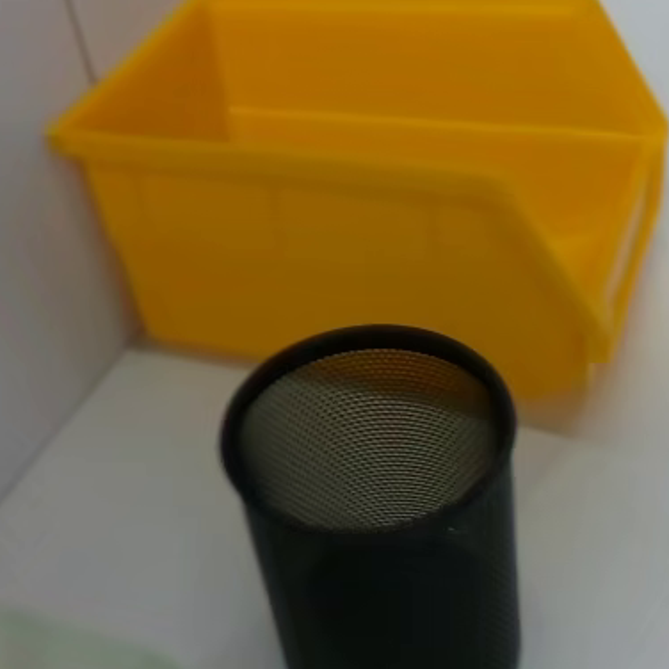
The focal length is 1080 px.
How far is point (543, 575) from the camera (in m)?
0.378
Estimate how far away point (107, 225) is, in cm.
46.3
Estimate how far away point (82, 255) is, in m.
0.468
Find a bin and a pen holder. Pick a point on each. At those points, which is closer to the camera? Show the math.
Bin: at (374, 175), depth ~ 37.7 cm
Pen holder: at (374, 564), depth ~ 28.0 cm
Comparison: 28.0 < 37.7
Closer to the camera: pen holder
